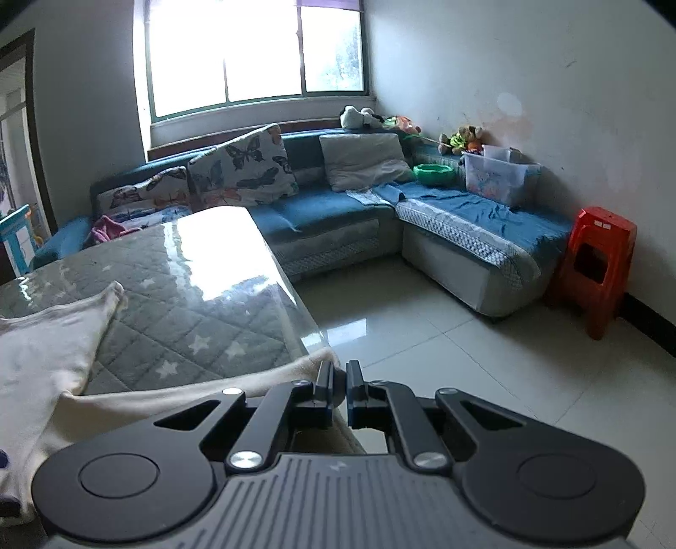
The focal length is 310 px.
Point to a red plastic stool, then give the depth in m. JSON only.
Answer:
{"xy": [596, 262], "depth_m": 1.062}

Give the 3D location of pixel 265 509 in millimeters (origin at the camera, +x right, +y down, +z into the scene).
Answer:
(-13, 37, 43)

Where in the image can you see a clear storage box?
(499,178)

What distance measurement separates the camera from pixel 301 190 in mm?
1936

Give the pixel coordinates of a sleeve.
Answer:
[313, 363]

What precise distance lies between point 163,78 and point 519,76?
2.667 metres

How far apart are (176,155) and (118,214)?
1.855 ft

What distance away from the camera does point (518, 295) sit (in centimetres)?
117.7

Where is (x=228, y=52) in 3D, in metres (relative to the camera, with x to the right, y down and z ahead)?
(-0.970, -2.084, 1.969)

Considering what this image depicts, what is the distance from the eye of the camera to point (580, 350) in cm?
106.6

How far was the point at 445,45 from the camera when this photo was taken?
1603mm

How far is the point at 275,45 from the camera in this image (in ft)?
6.859

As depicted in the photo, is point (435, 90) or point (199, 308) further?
point (435, 90)

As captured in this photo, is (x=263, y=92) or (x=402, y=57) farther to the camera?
(x=263, y=92)

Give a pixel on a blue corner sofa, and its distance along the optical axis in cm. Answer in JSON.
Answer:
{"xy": [338, 211], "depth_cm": 153.7}

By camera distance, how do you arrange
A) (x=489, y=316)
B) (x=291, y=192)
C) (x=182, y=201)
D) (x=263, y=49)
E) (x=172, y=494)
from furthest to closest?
(x=263, y=49) > (x=291, y=192) > (x=182, y=201) > (x=489, y=316) > (x=172, y=494)

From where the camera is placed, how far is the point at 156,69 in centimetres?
178.0

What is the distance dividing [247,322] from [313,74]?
2.927 meters

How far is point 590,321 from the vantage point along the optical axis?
1100mm

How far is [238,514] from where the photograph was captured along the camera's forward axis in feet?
0.136

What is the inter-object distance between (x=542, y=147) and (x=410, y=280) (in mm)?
1098
